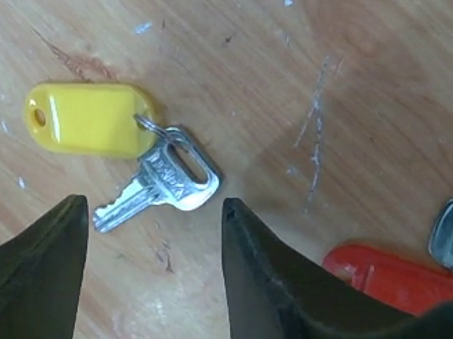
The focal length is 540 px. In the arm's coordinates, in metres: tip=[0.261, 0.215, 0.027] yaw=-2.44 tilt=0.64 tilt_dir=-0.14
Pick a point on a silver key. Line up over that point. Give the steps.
Silver key: at (162, 179)
Going straight down, the gripper lands at: (172, 191)
Error right in the image ≈ -0.003 m
Error up in the image ≈ 0.004 m
Image right, in the arm's axes = (cos(yaw), sin(yaw)) = (cos(-2.44), sin(-2.44)) = (-0.764, -0.645)
Image up, in the arm's axes = (-sin(yaw), cos(yaw)) = (0.645, -0.764)
Move = error right × image right + error up × image up = -0.003 × (-0.764, -0.645) + 0.004 × (0.645, -0.764) = (0.005, -0.001) m
New position = tip + move = (0.261, 0.215) + (0.005, -0.001) = (0.266, 0.214) m
Distance to move = √(0.005² + (-0.001)²) = 0.005 m
Lined up already (within 0.02 m)? 0.005 < 0.02, so yes
